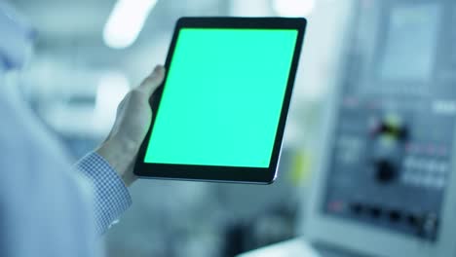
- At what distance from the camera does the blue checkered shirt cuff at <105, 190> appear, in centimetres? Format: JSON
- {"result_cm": 109.1}
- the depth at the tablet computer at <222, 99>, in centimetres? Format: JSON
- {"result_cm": 113.6}
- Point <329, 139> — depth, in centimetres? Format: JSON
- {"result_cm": 156.9}
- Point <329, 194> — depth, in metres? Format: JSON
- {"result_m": 1.552}
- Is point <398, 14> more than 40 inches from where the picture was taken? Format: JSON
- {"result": true}
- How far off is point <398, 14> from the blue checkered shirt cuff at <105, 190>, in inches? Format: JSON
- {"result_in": 26.4}
